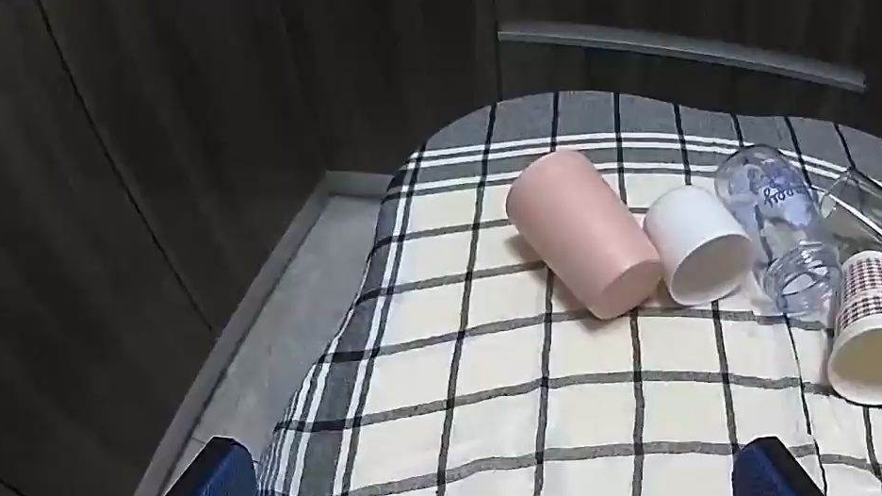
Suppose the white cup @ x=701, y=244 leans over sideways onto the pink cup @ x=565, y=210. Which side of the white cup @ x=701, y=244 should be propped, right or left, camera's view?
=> left
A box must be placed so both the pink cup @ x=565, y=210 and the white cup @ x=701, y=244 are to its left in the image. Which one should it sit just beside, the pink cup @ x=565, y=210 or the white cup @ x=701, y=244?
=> the white cup
